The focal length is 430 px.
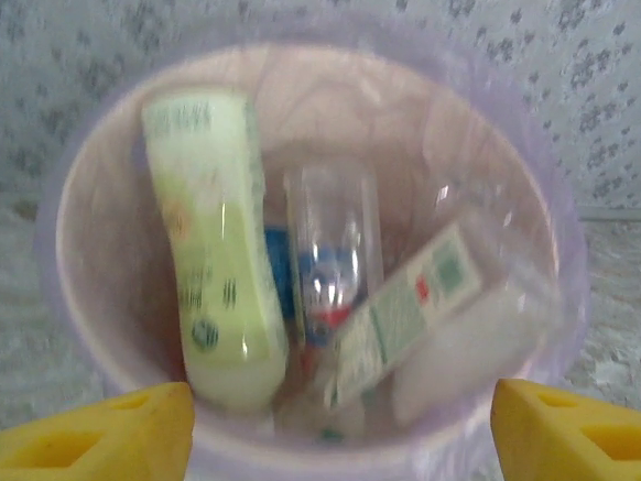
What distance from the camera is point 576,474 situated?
0.198 ft

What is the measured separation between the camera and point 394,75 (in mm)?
299

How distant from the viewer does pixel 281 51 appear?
0.958 ft

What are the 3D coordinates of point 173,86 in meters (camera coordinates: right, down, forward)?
(-0.091, -0.095, 0.270)

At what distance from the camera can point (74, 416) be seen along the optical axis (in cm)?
7.5

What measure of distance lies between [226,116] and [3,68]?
33.0 cm

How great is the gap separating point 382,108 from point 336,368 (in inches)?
7.43

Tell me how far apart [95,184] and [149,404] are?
205 millimetres

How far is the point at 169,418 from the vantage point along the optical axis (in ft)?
0.270

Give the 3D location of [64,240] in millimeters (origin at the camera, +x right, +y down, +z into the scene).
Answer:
(-130, 0, 222)

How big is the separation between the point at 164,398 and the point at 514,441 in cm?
6.7

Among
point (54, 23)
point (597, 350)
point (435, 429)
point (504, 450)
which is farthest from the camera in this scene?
point (597, 350)

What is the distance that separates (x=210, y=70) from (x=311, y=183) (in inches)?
3.91

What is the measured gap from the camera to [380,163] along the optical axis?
1.137 ft

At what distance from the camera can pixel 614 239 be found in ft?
2.099

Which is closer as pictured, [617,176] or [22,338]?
[22,338]

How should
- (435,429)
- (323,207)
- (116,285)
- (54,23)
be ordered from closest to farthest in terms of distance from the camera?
(435,429), (116,285), (323,207), (54,23)

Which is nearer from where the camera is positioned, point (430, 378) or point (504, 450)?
point (504, 450)

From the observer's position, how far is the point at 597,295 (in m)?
0.580

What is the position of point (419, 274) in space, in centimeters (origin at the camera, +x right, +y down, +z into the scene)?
(4.9, 1.7, 21.1)

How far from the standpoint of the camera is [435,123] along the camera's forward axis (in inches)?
11.92

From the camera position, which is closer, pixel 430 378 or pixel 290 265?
pixel 430 378

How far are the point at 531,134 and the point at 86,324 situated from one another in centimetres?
28.3
